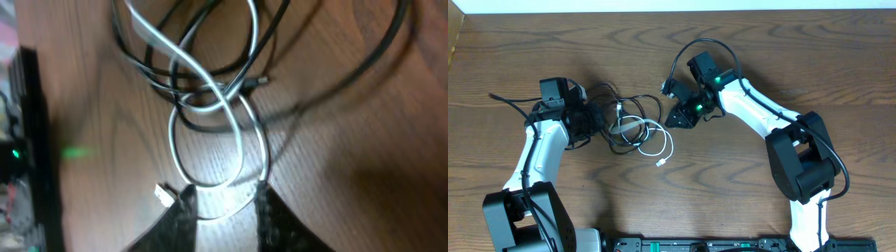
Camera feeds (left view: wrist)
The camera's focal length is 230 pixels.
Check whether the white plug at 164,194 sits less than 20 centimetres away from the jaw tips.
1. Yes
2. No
1.
